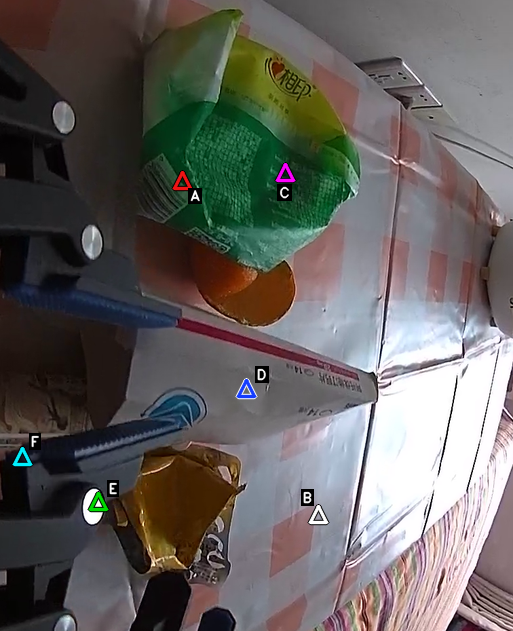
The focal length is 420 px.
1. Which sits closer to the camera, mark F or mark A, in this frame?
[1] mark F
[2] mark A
1
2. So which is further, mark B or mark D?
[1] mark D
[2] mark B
2
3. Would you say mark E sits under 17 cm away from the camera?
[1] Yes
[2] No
1
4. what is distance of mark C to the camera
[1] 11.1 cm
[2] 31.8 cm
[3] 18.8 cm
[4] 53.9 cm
3
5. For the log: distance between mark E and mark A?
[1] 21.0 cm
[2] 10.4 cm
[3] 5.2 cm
2
